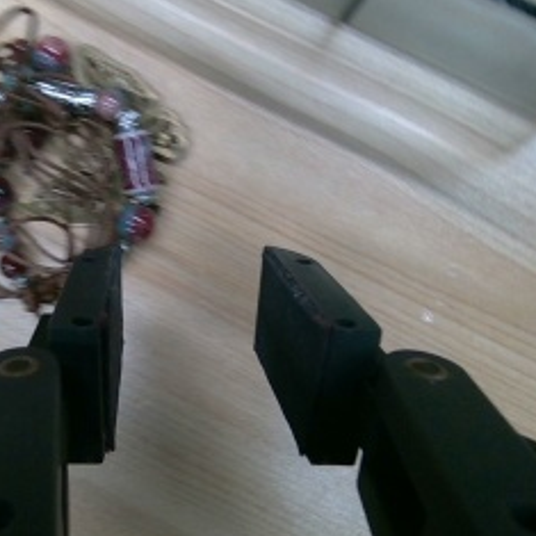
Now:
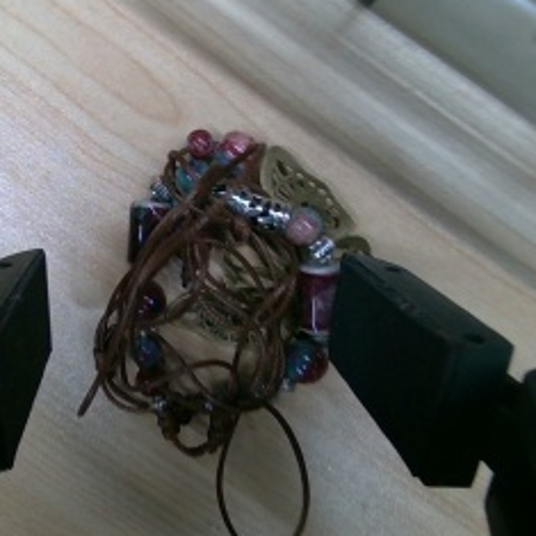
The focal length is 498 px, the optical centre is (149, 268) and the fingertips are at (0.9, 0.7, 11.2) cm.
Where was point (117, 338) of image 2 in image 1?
out of view
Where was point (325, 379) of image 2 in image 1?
[157, 241]
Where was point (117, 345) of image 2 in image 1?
out of view
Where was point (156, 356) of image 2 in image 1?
[13, 242]
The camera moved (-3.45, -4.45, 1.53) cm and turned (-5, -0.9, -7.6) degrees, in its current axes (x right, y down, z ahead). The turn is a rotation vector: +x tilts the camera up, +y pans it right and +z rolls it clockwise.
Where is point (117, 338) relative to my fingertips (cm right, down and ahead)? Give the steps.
Same point in image 1: out of view, so can't triangulate
Depth ≈ 11.8 cm
Right of the camera = (x - centre x) · depth / focal length = (117 - 149) · 11.8 / 498 = -0.8 cm
Down from the camera = (y - centre y) · depth / focal length = (338 - 268) · 11.8 / 498 = 1.7 cm
Offset = (right, down, depth) - fingertips = (-0.8, 1.7, 11.8) - (0.9, 0.7, 11.2) = (-1.7, 1.0, 0.6) cm
Between the fingers? maybe
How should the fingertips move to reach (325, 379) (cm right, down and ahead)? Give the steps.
Same point in image 1: (157, 241)
Lens distortion: small
Without the rotation = (157, 241) rotated by (5, 0.9, 7.6) degrees = (171, 199)
Shift in y = 199 - 379 = -180 px
Pixels from centre = 199 - 268 = -69 px
Depth = (focal length · move down - pixels from centre · move ahead) / shift = (498 · (-4.45) - (-69) · 1.53) / (-180) = (-2216.1 - (-105.57)) / (-180) = -2110.53 / (-180) = 11.7 cm
Right of the camera = (x - centre x) · depth / focal length = (325 - 149) · 11.7 / 498 = 4.1 cm
Down from the camera = (y - centre y) · depth / focal length = (379 - 268) · 11.7 / 498 = 2.6 cm
Offset = (right, down, depth) - fingertips = (4.1, 2.6, 11.7) - (0.9, 0.7, 11.2) = (3.2, 1.9, 0.5) cm
Between the fingers? no
